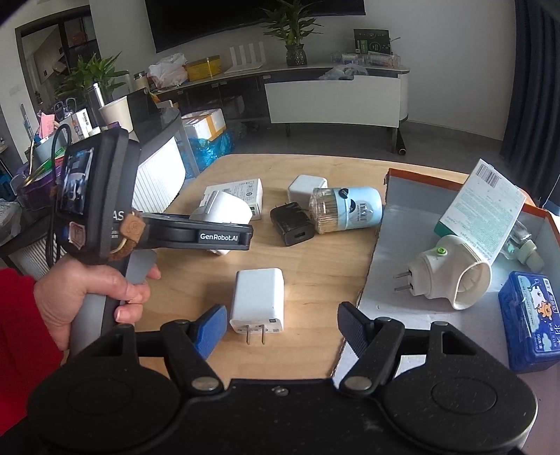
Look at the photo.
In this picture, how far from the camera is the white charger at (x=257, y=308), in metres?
I'd say 0.188 m.
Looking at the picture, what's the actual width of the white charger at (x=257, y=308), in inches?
Around 1.5 in, I'd say.
